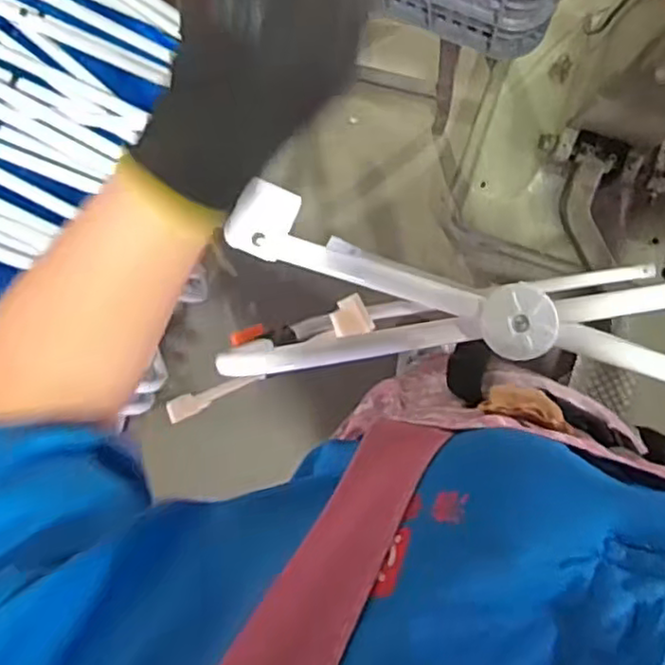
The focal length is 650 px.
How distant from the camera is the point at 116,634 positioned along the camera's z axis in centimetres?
25.8

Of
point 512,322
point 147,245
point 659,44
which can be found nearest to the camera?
point 147,245

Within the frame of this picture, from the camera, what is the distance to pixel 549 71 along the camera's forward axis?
4.184ft

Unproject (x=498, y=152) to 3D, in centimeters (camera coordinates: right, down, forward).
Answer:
(35.6, -38.6, 131.1)

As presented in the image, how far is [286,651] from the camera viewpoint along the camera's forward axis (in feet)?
0.738

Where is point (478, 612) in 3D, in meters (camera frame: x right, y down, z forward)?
(0.048, 0.084, 0.219)

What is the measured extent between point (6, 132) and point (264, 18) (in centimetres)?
69.4

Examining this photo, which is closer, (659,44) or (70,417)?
(70,417)

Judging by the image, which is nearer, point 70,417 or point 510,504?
point 510,504

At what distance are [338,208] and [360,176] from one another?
0.292 feet

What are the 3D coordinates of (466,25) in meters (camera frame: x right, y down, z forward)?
(0.156, -0.361, 0.701)

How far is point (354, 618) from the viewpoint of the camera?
231mm

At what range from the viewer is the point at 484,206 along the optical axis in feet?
4.380

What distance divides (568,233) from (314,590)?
1171 millimetres

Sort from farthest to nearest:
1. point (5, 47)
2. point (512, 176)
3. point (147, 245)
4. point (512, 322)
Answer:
point (512, 176) → point (5, 47) → point (512, 322) → point (147, 245)

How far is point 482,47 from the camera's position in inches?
28.50

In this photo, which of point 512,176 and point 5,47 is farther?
point 512,176

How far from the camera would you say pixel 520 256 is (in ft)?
4.563

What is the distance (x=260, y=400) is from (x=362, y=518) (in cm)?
199.1

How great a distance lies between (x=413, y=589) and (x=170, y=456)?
74.69 inches

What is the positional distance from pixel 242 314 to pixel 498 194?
625 mm

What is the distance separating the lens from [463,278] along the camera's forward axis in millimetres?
1458

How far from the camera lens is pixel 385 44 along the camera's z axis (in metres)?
1.431
